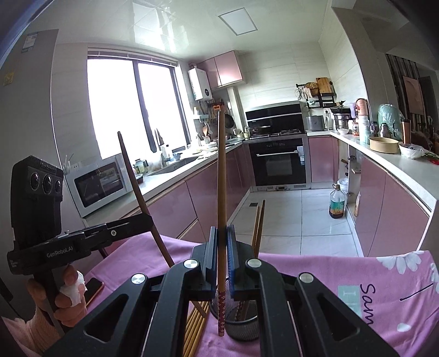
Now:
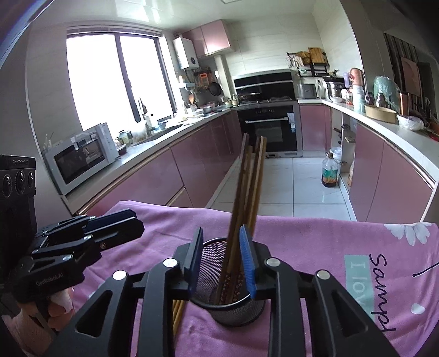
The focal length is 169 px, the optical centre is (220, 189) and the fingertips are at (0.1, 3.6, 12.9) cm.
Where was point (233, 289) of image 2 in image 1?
[245, 312]
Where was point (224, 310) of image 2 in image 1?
[236, 325]
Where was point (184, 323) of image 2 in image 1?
[204, 339]
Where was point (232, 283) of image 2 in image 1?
[245, 307]
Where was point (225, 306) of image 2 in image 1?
[237, 322]
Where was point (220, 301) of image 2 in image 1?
[234, 319]
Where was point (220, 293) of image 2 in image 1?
[234, 314]
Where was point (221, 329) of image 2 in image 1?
[234, 343]
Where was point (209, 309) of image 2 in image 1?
[224, 322]
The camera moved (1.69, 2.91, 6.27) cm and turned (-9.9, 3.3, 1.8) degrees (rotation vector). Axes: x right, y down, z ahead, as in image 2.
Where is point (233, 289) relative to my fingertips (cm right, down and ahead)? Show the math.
Match in image 1: (245, 312)
Lens distortion: too large to triangulate
Depth ≈ 16.6 cm
Right of the camera ≈ 1.4 cm
Down from the camera ≈ 11.2 cm
Offset = (right, down, depth) − fingertips = (1.4, 11.2, 16.6) − (0.1, 3.6, 12.9) = (1.3, 7.6, 3.7) cm
Between the fingers? no
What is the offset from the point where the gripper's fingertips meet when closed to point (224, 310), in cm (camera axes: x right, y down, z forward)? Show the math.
Match in image 1: (236, 325)
Lens distortion: too large to triangulate
Depth ≈ 11.5 cm
Right of the camera ≈ 0.3 cm
Down from the camera ≈ 10.1 cm
Offset = (right, down, depth) − fingertips = (0.3, 10.1, 11.5) − (0.1, 3.6, 12.9) = (0.2, 6.5, -1.4) cm
Between the fingers? no
